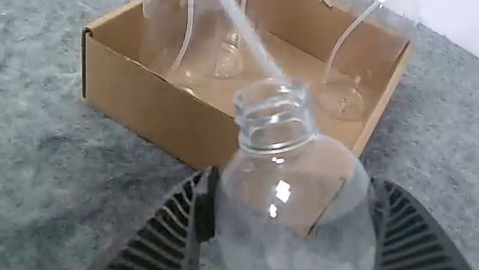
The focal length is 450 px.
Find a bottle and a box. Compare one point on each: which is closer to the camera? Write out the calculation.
Bottle: pixel (295, 231), depth ≈ 11.4 cm
Box: pixel (194, 127), depth ≈ 23.2 cm
Depths: 11.4 < 23.2
Closer: bottle
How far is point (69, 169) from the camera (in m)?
0.23
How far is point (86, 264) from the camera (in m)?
0.20
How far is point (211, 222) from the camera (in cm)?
12.1
